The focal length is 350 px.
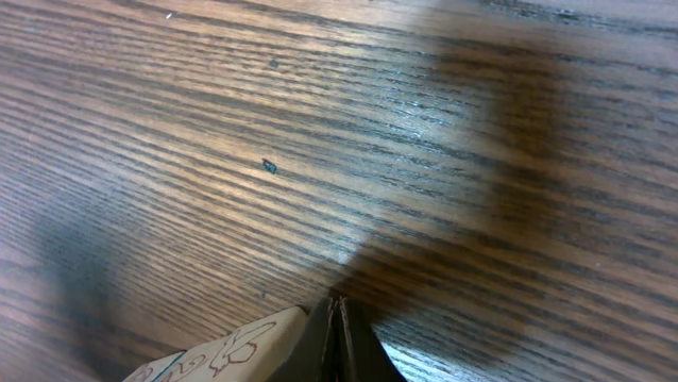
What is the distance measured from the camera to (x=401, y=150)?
79 millimetres

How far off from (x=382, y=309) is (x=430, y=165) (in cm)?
4.1

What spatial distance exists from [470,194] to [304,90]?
0.046 metres

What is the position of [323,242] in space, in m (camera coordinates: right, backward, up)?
(-0.004, -0.094, -0.014)

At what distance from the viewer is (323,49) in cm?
7.9

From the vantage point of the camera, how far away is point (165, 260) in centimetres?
12.0

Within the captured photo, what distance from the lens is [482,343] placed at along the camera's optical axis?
3.34 inches

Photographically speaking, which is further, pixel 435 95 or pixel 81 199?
pixel 81 199

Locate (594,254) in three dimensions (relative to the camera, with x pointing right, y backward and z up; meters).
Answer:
(0.052, -0.071, -0.013)

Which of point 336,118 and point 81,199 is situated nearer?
point 336,118

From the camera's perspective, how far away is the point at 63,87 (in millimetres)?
115

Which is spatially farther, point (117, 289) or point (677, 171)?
point (117, 289)

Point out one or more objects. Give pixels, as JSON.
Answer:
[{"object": "sketched block", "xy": [229, 356]}]

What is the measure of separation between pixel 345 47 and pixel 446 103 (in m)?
0.026

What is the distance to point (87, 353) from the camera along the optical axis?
0.159 metres

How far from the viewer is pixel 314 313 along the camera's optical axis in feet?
0.267

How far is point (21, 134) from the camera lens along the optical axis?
131 millimetres

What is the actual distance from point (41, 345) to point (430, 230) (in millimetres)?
209
